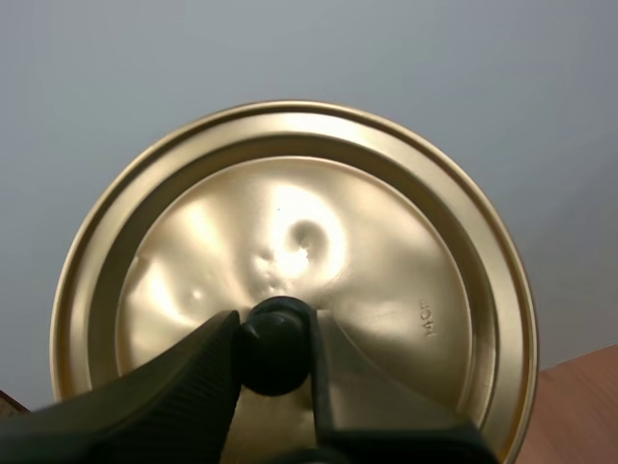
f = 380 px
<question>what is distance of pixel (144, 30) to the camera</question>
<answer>31.0 cm</answer>
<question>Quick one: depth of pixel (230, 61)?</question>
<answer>32.7 cm</answer>
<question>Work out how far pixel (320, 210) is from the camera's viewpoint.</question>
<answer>15.3 cm</answer>
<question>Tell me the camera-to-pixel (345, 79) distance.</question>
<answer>34.4 cm</answer>
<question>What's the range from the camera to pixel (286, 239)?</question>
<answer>15.2 cm</answer>
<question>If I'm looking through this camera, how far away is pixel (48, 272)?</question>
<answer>40.0 cm</answer>
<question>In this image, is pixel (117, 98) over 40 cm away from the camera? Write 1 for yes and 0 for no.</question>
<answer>0</answer>
